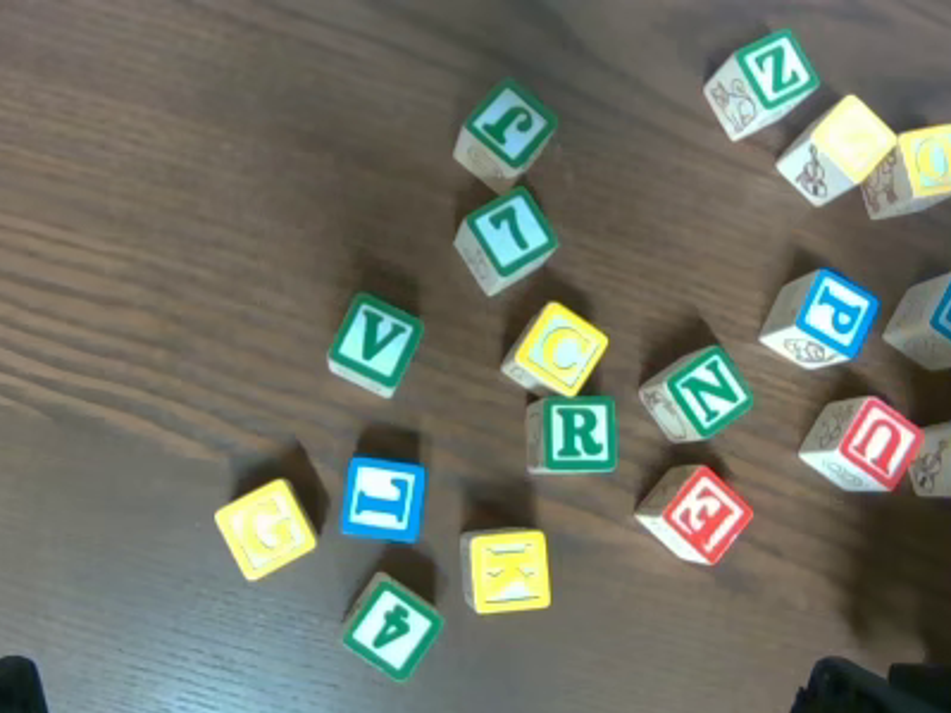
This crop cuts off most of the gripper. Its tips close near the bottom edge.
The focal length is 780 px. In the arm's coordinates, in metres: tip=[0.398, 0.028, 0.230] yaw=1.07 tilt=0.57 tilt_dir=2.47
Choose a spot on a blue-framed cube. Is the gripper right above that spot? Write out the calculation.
Blue-framed cube: pixel (387, 485)
Spot straight below the gripper: (351, 568)
Offset right in the picture ≈ 0.013 m
Offset up in the picture ≈ 0.033 m
Picture right, in the arm's axes = (cos(yaw), sin(yaw)) = (cos(1.07), sin(1.07)) = (0.480, 0.877)
Picture up, in the arm's axes = (-sin(yaw), cos(yaw)) = (-0.877, 0.480)
Move = offset right × picture right + offset up × picture up = 0.013 × (0.480, 0.877) + 0.033 × (-0.877, 0.480) = (-0.023, 0.027) m
New position = tip + move = (0.398, 0.028) + (-0.023, 0.027) = (0.375, 0.055) m
Length of the move = √((-0.023)² + 0.027²) = 0.035 m
Lined up (within 0.02 m)? 0.035 ≥ 0.02, so no
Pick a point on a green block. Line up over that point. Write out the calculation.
Green block: pixel (392, 633)
Spot straight below the gripper: (351, 568)
Offset right in the picture ≈ 0.015 m
Offset up in the picture ≈ -0.024 m
Picture right, in the arm's axes = (cos(yaw), sin(yaw)) = (cos(1.07), sin(1.07)) = (0.480, 0.877)
Picture up, in the arm's axes = (-sin(yaw), cos(yaw)) = (-0.877, 0.480)
Move = offset right × picture right + offset up × picture up = 0.015 × (0.480, 0.877) + (-0.024) × (-0.877, 0.480) = (0.028, 0.002) m
New position = tip + move = (0.398, 0.028) + (0.028, 0.002) = (0.426, 0.030) m
Length of the move = √(0.028² + 0.002²) = 0.028 m
Lined up to begin with (within 0.02 m)? 0.028 ≥ 0.02, so no
